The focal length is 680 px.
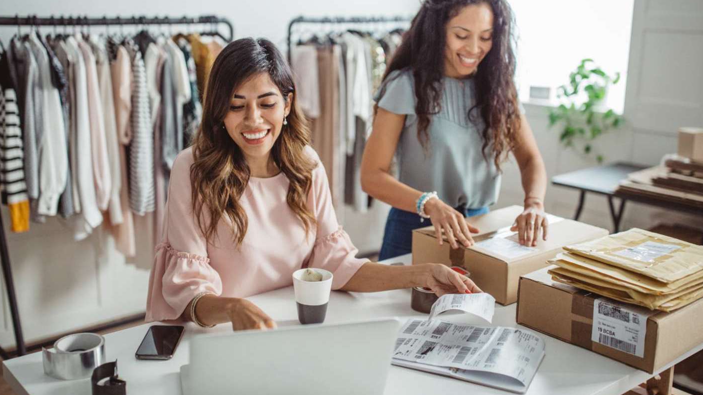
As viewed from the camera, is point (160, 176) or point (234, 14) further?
point (234, 14)

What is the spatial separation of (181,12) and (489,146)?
190cm

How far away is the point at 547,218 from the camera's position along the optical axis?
1.92 m

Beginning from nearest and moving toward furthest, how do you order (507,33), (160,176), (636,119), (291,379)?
(291,379) < (507,33) < (160,176) < (636,119)

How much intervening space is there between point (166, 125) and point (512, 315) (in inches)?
73.6

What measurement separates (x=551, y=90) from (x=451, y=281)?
274 cm

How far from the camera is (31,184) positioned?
8.59 ft

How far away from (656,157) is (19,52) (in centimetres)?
298

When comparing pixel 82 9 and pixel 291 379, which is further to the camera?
pixel 82 9

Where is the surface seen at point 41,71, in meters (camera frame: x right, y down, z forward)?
(-1.19, -0.48, 2.57)

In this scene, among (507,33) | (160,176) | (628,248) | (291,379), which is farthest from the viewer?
(160,176)

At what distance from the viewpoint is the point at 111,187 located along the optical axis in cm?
286

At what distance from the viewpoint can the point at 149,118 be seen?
284 cm

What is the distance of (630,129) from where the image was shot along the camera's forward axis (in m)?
3.54

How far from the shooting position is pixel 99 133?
276 centimetres

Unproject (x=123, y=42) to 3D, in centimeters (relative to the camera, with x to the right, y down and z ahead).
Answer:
(-96, -65, 283)

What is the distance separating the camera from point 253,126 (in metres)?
1.53

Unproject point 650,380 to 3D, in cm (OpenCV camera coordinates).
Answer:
(71, 43, 161)

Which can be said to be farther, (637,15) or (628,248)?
(637,15)

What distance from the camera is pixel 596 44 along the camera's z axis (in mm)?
3756

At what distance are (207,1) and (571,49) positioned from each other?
6.79 feet

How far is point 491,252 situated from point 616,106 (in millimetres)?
2413

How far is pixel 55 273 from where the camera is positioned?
3.09 metres
